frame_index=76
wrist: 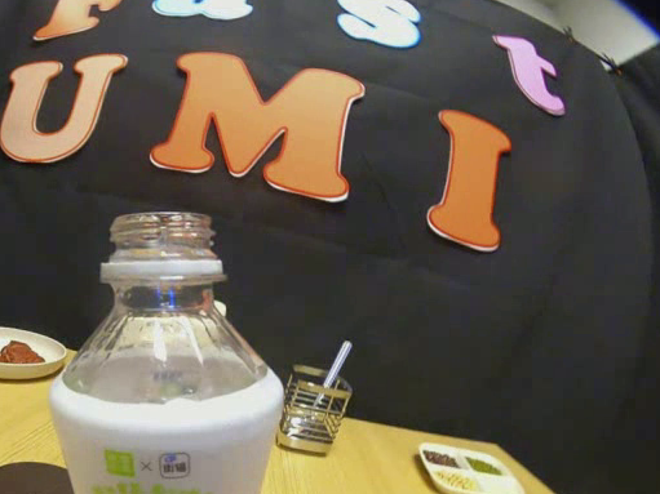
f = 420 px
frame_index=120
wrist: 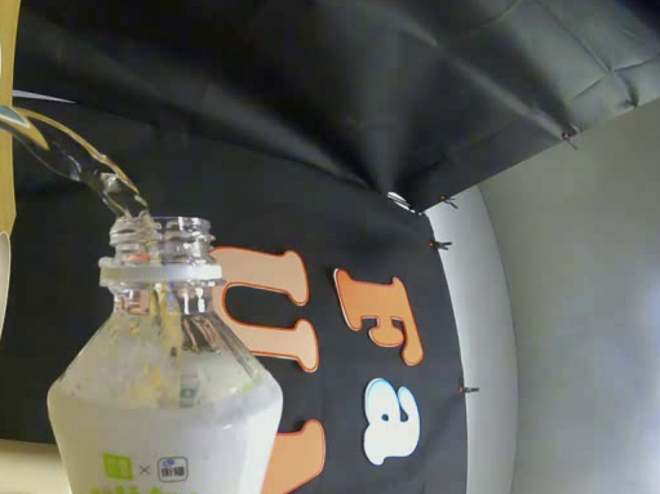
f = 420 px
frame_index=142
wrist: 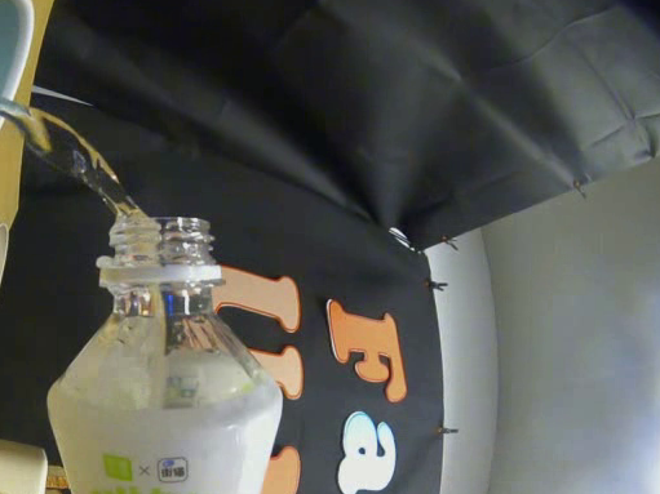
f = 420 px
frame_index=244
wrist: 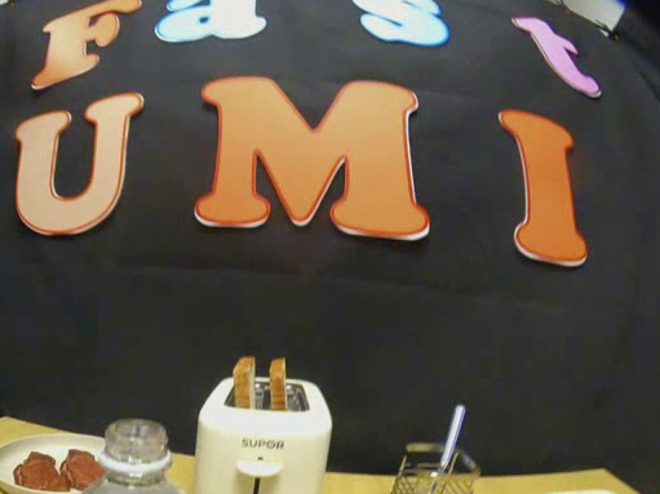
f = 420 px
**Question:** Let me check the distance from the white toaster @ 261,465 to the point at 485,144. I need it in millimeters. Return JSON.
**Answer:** {"estimate_mm": 617}

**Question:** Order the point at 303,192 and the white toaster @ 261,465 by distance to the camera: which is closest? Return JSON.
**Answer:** {"estimate": "white toaster @ 261,465"}

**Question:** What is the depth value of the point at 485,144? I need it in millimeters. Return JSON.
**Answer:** {"estimate_mm": 641}

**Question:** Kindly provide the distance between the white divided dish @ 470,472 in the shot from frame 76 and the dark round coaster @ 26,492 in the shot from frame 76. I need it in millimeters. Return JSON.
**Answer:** {"estimate_mm": 503}

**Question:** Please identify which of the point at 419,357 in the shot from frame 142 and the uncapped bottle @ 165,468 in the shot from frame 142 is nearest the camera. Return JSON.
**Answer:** {"estimate": "uncapped bottle @ 165,468 in the shot from frame 142"}

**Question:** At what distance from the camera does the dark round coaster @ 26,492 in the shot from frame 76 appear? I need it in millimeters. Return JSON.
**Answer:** {"estimate_mm": 183}

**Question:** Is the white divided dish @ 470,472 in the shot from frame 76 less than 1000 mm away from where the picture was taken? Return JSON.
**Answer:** {"estimate": true}

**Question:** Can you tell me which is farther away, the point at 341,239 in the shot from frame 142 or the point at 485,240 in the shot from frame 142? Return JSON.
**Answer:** {"estimate": "point at 485,240 in the shot from frame 142"}

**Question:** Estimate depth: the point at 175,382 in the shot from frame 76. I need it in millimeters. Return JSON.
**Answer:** {"estimate_mm": 73}

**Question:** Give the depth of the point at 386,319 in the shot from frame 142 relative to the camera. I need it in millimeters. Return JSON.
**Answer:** {"estimate_mm": 1313}

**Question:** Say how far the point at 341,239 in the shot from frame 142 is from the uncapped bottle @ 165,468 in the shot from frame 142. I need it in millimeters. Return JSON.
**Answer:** {"estimate_mm": 1298}

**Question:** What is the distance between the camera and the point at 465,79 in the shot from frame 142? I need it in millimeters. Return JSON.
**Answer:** {"estimate_mm": 1021}

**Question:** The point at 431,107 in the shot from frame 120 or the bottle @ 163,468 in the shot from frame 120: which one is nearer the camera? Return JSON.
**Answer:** {"estimate": "bottle @ 163,468 in the shot from frame 120"}

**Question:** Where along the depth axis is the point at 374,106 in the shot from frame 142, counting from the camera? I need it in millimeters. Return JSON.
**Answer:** {"estimate_mm": 1111}

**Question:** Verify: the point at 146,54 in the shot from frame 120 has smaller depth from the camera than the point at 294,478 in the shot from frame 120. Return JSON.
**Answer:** {"estimate": false}

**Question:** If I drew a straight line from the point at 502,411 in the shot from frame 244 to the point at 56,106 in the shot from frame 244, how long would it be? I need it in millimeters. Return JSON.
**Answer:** {"estimate_mm": 1019}

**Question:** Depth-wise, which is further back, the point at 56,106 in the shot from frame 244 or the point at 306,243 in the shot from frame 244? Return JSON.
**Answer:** {"estimate": "point at 56,106 in the shot from frame 244"}

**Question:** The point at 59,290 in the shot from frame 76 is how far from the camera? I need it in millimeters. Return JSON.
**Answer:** {"estimate_mm": 650}

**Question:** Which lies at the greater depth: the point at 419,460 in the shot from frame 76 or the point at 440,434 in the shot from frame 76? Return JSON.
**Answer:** {"estimate": "point at 440,434 in the shot from frame 76"}

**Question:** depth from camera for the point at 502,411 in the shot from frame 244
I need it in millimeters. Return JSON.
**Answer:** {"estimate_mm": 563}

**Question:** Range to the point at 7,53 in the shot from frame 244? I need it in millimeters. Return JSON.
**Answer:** {"estimate_mm": 786}

